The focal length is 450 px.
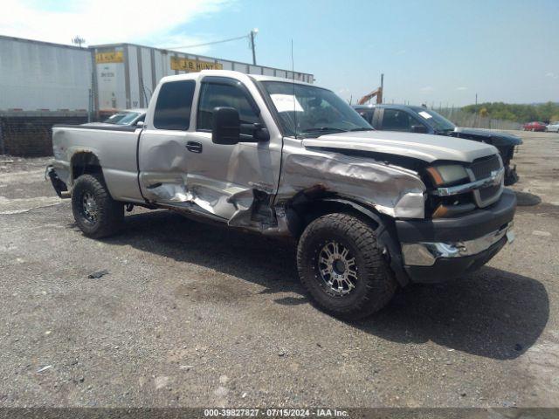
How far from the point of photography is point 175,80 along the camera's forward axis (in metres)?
4.98

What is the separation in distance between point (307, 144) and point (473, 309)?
2023 mm

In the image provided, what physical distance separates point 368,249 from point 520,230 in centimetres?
402

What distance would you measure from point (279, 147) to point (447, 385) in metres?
2.25

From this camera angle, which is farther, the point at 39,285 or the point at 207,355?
the point at 39,285

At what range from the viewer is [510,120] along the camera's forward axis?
64.2 meters

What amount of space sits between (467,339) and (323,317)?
1.11m

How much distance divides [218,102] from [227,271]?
1.76 metres

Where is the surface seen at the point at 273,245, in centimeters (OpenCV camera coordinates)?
(-7, 46, 564)

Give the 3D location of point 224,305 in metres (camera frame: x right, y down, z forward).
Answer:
(-0.48, 0.84, 3.93)

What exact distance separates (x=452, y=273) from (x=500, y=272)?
1822 mm

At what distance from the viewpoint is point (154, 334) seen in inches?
134

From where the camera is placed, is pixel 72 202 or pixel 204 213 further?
pixel 72 202

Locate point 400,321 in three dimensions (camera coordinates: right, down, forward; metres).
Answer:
(0.99, 0.92, 3.66)

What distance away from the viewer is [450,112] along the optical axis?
38.2 metres

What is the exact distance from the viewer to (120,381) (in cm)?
284

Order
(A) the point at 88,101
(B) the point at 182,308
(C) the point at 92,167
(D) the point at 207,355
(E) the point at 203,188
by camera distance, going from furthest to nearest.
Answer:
1. (A) the point at 88,101
2. (C) the point at 92,167
3. (E) the point at 203,188
4. (B) the point at 182,308
5. (D) the point at 207,355

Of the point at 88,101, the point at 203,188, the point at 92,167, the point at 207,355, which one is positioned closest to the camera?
the point at 207,355

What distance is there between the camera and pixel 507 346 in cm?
329

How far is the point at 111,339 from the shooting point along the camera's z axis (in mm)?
3350

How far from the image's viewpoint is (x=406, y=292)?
4.23 meters

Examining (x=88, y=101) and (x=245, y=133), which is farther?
(x=88, y=101)

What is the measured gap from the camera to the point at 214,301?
3998 millimetres
